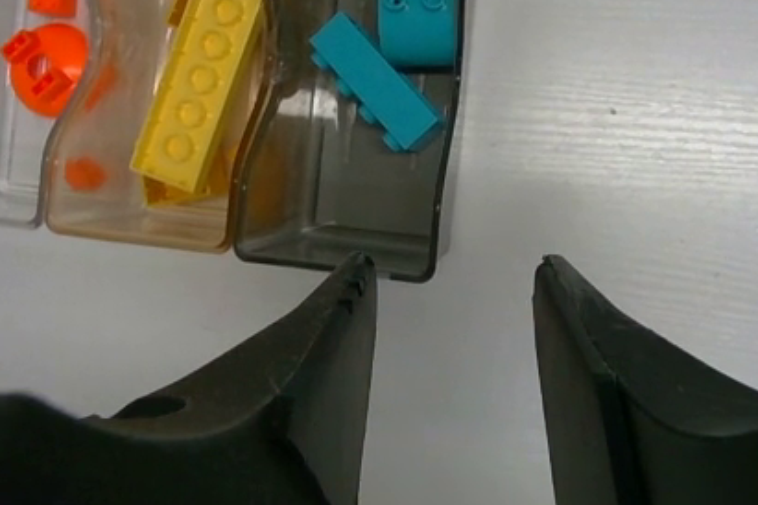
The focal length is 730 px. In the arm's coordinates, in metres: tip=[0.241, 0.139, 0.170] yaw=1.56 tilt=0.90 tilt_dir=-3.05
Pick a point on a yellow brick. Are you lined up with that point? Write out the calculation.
Yellow brick: pixel (218, 32)
Where the gripper would land if lowered straight down: (510, 229)
Error right in the image ≈ -0.119 m
Error up in the image ≈ 0.086 m
Image right, in the arm's axes = (cos(yaw), sin(yaw)) = (cos(1.56), sin(1.56)) = (0.011, 1.000)
Image up, in the arm's axes = (-sin(yaw), cos(yaw)) = (-1.000, 0.011)
Move = error right × image right + error up × image up = -0.119 × (0.011, 1.000) + 0.086 × (-1.000, 0.011) = (-0.087, -0.118) m
New position = tip + move = (0.241, 0.139) + (-0.087, -0.118) = (0.154, 0.021) m
Distance to move = √((-0.087)² + (-0.118)²) = 0.147 m
Lined up (within 0.02 m)? 0.147 ≥ 0.02, so no
